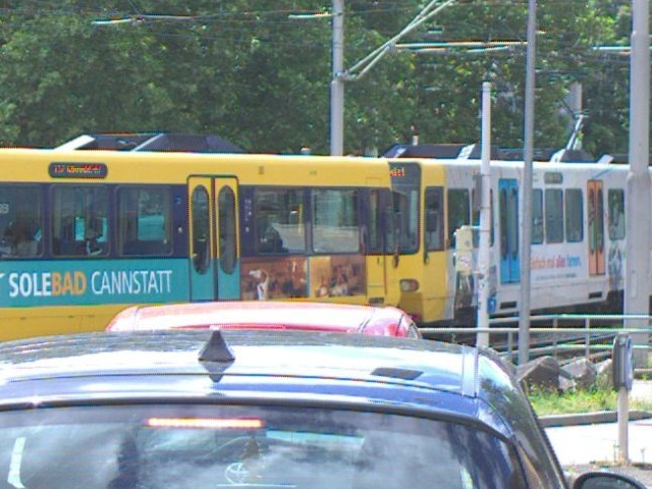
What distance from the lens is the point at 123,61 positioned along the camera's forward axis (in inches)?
2918

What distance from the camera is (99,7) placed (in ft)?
239

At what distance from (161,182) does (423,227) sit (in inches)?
314

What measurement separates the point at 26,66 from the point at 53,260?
72.3ft

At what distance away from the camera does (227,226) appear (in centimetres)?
5695

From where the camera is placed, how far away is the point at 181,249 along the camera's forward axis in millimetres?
56298

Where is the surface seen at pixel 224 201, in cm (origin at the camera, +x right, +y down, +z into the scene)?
(-165, -70, 5703)

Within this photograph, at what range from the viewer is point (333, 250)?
59.5m

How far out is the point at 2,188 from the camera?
5216 cm

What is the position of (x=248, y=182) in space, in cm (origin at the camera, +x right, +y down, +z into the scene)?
(-127, -100, 5739)

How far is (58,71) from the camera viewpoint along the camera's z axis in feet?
239

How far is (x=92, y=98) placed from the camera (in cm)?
7286

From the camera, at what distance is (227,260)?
56870 mm

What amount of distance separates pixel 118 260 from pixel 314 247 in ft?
21.2

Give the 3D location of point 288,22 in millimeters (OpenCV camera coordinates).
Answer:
(-814, -4796, 76325)
